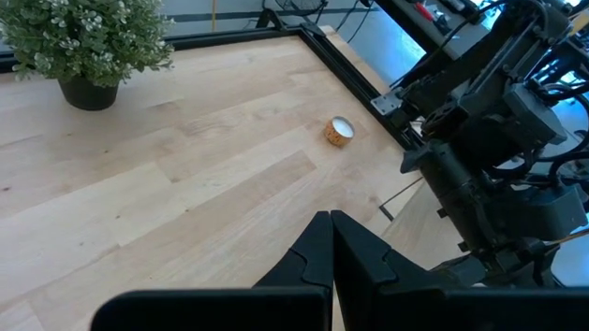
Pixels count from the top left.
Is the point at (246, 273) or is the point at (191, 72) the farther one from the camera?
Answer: point at (191, 72)
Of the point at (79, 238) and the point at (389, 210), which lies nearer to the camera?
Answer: point at (79, 238)
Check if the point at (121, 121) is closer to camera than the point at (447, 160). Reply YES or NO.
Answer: NO
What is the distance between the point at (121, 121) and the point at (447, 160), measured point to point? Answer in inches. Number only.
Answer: 17.9
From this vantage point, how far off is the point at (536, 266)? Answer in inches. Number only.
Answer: 11.2
